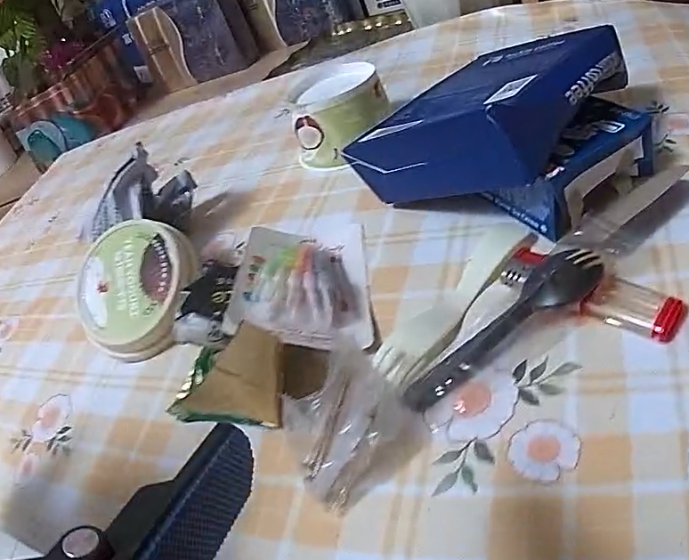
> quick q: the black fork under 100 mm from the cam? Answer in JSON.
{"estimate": false}
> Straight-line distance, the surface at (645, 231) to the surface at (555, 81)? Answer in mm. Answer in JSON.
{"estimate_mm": 87}
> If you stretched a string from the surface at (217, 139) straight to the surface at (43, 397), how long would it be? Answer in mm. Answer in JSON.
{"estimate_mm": 318}
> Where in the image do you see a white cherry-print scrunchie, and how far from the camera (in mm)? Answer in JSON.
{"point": null, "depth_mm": null}
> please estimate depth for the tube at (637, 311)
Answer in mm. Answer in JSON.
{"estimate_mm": 203}
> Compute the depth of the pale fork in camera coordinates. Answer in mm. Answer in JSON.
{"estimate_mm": 251}
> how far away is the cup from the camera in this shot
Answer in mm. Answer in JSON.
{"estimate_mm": 373}
